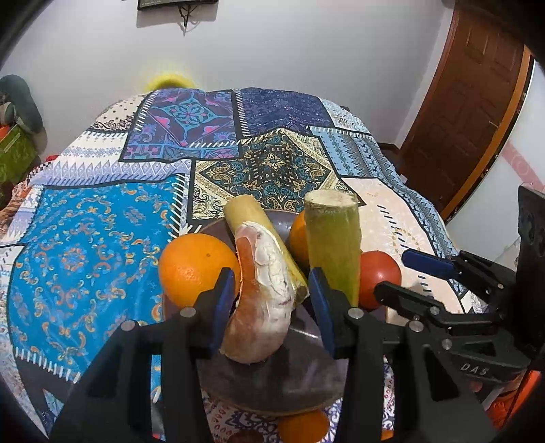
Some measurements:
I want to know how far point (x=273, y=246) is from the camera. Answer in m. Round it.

0.14 m

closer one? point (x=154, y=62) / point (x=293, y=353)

Point (x=293, y=353)

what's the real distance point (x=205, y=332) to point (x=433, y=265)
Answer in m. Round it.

0.18 m

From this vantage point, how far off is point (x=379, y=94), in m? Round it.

1.33 m

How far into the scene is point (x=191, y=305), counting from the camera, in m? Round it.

0.13 m

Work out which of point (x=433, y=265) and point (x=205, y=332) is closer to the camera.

Point (x=205, y=332)

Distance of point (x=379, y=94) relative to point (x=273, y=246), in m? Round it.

1.81 m

